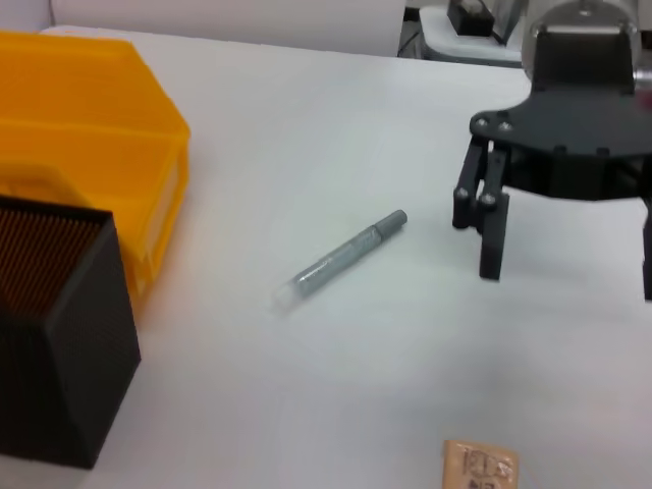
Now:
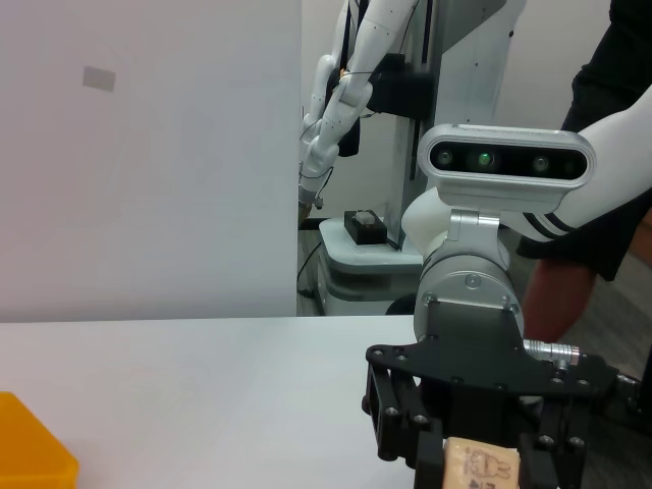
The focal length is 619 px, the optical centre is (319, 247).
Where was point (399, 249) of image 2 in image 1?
[504, 43]
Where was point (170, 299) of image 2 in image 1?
[271, 26]
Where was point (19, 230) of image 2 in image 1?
out of view
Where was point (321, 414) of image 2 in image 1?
[415, 142]
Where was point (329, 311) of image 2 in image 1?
hidden
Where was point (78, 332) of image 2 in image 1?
[182, 46]
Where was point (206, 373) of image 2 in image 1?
[304, 95]
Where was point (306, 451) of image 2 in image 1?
[397, 169]
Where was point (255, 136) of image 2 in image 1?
out of view
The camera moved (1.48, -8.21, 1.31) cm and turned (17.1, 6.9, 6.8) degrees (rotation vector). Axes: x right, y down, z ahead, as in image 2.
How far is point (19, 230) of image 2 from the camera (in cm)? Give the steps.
In image 1: out of view, so can't triangulate
Depth by eye: about 68.5 cm
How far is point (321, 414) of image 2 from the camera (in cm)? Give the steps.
In image 1: (415, 142)
Lens distortion: small
With the camera's turn undone = (415, 142) rotated by (-17.1, -6.9, -6.8) degrees = (337, 322)
Shift in y = 322 - 414 = -92 px
Pixels from centre = 322 - 247 = 75 px
Depth = (focal length * move down - pixels from centre * move ahead) / shift = (619 * (-8.21) - 75 * 1.31) / (-92) = (-5081.99 - 98.25) / (-92) = -5180.24 / (-92) = 56.3 cm
